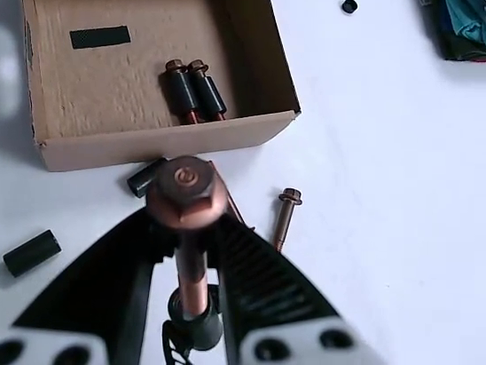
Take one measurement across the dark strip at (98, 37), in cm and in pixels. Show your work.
Real size: about 4.9 cm
Endpoints: (71, 40), (129, 34)
Apparent size = sqrt((129 - 71)^2 + (40 - 34)^2) = 58 px
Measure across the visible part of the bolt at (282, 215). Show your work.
Real size: about 4.4 cm
Endpoints: (273, 238), (294, 189)
Apparent size = sqrt((294 - 273)^2 + (238 - 189)^2) = 53 px
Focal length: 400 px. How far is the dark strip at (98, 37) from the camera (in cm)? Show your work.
Distance from the camera = focal length * real size / apparent size = 400 * 4.9 / 58 = 33.8 cm
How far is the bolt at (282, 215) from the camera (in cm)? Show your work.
Distance from the camera = focal length * real size / apparent size = 400 * 4.4 / 53 = 33.2 cm
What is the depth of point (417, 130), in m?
0.409
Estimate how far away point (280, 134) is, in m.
0.368
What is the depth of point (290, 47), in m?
0.406
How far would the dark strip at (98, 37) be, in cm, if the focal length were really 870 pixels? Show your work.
Distance from the camera = focal length * real size / apparent size = 870 * 4.9 / 58 = 73.5 cm
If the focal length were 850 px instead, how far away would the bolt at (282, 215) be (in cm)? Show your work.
Distance from the camera = focal length * real size / apparent size = 850 * 4.4 / 53 = 70.6 cm
